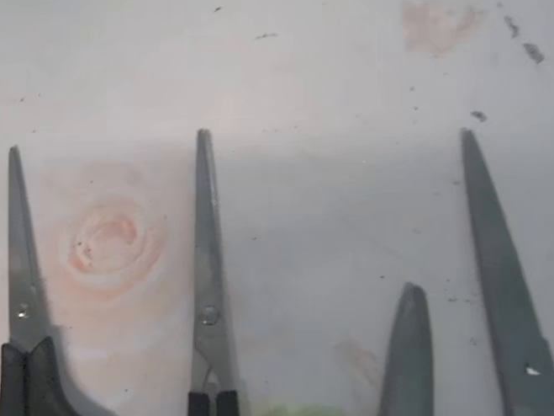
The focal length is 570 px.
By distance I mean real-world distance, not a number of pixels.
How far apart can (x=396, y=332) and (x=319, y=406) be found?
1.42 inches

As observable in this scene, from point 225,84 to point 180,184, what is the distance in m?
0.044

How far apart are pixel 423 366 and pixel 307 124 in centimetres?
9.1

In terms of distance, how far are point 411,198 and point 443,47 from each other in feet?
0.200

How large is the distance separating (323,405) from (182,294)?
59 millimetres

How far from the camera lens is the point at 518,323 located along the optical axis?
0.713 ft

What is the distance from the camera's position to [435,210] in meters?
0.229

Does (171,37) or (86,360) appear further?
(171,37)

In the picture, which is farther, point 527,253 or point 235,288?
point 527,253

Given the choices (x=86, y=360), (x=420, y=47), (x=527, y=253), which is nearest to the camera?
(x=86, y=360)

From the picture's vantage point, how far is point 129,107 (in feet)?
0.739

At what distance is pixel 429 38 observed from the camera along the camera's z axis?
25.3cm

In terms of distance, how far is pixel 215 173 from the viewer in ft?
0.727

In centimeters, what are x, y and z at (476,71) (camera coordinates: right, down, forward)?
(7.0, -4.7, 25.1)

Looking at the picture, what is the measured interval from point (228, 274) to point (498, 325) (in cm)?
8.9

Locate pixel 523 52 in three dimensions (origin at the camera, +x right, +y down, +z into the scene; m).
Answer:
(0.087, -0.054, 0.256)

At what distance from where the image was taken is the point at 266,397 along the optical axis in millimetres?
198

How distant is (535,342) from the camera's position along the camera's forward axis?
8.49 inches

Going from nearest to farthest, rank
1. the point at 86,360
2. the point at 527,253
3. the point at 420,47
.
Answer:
the point at 86,360 → the point at 527,253 → the point at 420,47

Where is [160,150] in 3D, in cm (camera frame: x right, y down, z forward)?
(-4.6, -2.1, 22.1)

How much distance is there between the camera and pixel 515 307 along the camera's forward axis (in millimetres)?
219

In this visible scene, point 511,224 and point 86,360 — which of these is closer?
point 86,360

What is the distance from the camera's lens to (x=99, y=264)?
0.666ft
